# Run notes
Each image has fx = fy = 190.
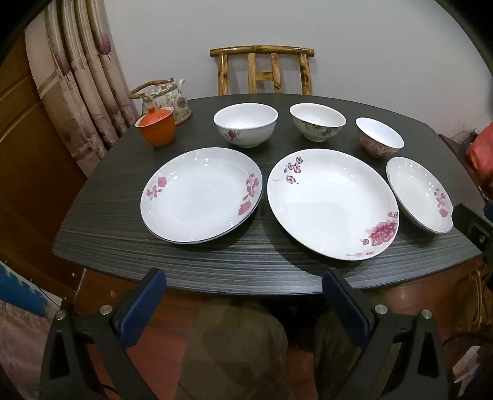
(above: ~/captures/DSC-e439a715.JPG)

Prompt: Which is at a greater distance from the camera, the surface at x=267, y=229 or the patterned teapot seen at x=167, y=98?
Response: the patterned teapot seen at x=167, y=98

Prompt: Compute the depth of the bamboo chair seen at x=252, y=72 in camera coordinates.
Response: 0.567m

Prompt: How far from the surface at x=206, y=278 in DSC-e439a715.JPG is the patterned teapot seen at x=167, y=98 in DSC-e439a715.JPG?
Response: 0.412m

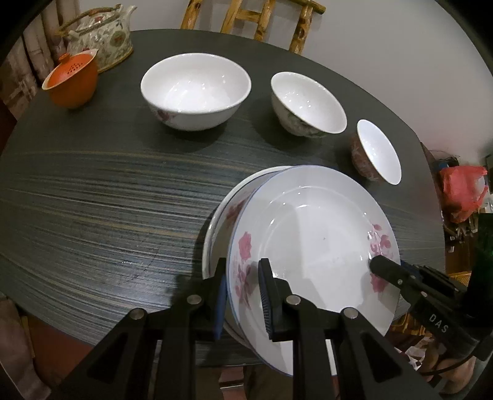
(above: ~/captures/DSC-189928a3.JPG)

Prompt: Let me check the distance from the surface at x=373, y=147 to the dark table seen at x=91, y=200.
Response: 0.401m

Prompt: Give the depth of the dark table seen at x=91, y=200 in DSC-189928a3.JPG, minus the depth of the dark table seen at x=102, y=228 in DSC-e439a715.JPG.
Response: -0.101m

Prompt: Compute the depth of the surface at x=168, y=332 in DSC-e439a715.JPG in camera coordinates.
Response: 0.601m

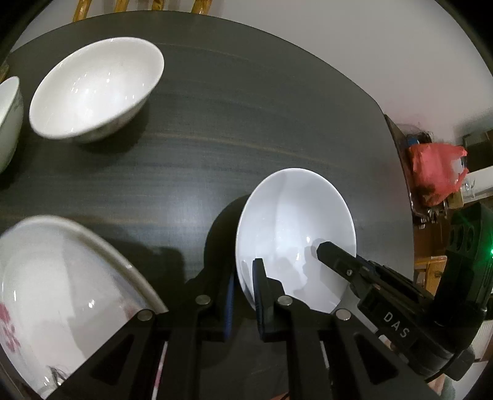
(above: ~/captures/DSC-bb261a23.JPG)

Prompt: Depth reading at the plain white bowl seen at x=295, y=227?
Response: 0.164m

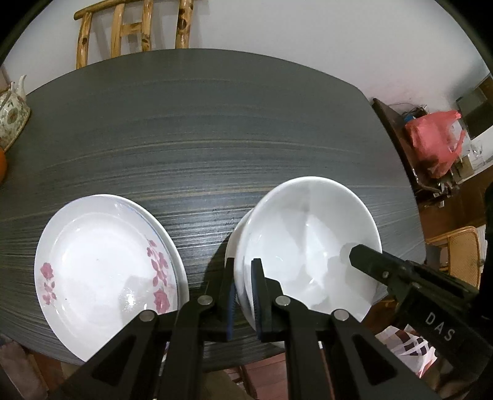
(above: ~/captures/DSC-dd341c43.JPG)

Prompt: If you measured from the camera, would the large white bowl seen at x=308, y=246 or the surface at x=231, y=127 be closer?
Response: the large white bowl seen at x=308, y=246

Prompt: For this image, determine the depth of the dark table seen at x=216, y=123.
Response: 0.251m

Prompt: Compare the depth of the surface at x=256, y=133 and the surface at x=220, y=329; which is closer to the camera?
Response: the surface at x=220, y=329

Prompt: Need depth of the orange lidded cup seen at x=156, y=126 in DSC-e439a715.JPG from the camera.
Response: 0.312m

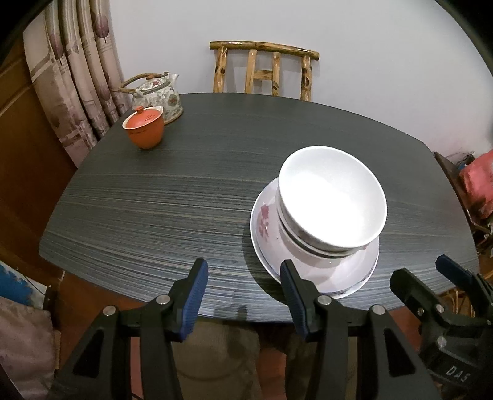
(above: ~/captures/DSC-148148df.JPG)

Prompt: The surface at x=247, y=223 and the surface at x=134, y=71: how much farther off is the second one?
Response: 0.318m

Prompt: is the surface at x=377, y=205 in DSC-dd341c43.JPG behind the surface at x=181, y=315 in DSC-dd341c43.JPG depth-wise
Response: yes

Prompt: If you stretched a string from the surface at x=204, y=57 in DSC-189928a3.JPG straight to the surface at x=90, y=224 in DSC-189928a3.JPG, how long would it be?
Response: 0.222m

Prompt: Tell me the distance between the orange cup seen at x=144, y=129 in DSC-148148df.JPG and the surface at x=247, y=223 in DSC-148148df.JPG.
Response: 0.255m

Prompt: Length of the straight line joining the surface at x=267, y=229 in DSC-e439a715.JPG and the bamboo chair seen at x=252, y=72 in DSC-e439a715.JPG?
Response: 0.646m

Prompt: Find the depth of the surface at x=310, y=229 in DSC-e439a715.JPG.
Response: 0.215m

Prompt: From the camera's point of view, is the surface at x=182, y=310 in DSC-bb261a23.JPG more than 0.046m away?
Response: yes

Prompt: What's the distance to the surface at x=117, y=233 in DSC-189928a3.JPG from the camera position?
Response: 0.148m

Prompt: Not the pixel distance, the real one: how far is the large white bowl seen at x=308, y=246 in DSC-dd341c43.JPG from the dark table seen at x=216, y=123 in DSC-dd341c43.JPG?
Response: 0.208m

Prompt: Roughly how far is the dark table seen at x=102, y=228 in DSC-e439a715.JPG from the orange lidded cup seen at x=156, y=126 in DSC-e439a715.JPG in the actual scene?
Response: 0.212m

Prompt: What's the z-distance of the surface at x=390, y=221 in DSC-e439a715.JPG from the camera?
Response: 0.186m

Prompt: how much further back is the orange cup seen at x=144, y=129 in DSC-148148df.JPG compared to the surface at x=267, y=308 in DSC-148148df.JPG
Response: 0.093m

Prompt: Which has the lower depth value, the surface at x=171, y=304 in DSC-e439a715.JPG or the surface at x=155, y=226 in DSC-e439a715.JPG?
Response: the surface at x=155, y=226 in DSC-e439a715.JPG

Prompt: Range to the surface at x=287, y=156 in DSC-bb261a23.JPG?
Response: 0.198m

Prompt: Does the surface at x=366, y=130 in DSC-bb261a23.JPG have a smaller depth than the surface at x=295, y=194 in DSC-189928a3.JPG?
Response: no

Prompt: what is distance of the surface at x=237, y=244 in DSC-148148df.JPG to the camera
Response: 0.240m

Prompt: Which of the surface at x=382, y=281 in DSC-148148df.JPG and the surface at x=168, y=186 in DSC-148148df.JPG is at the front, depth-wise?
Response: the surface at x=382, y=281 in DSC-148148df.JPG

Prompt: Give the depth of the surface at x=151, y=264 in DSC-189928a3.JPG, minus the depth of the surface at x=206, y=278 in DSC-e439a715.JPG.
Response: -0.044m

